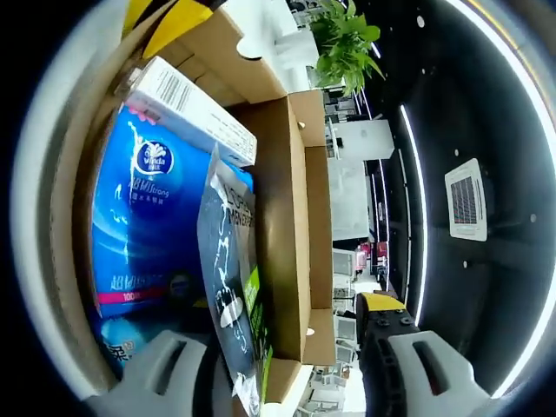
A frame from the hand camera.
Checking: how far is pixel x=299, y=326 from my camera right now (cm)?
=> 15.3 centimeters
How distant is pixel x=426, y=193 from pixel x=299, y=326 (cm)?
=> 369.9 centimeters
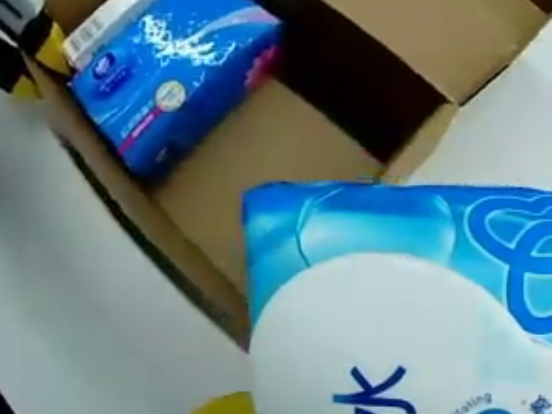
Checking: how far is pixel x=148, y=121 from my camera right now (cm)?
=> 24.1 centimeters
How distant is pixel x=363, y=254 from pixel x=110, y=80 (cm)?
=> 24.3 centimeters
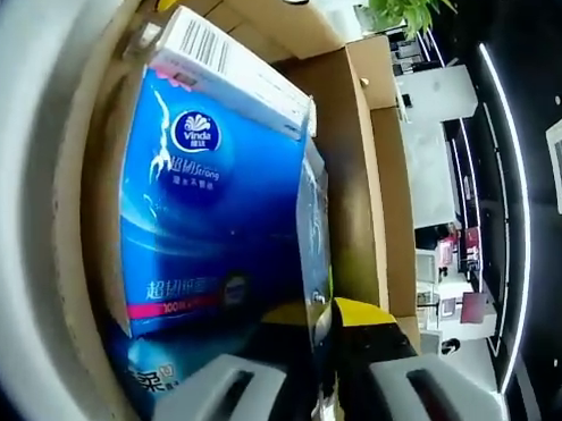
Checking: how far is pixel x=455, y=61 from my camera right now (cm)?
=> 309.1 centimeters
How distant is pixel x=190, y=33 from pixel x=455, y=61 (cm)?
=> 535.1 centimeters
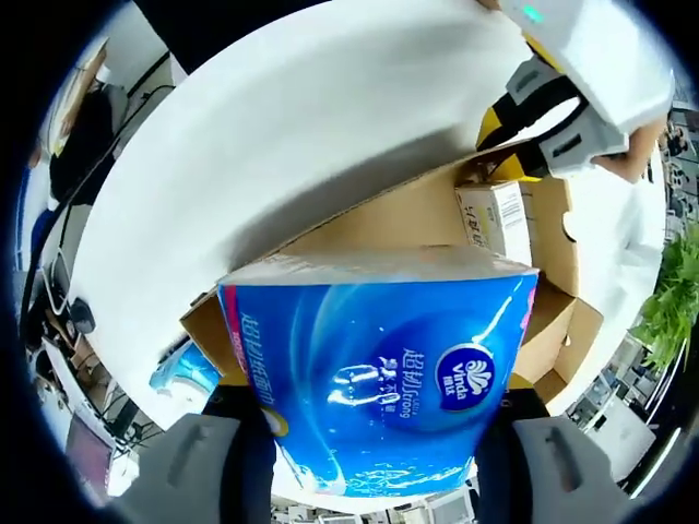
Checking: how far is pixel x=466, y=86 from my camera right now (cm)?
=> 16.8 centimeters
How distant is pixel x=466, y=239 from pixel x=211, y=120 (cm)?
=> 27.8 centimeters
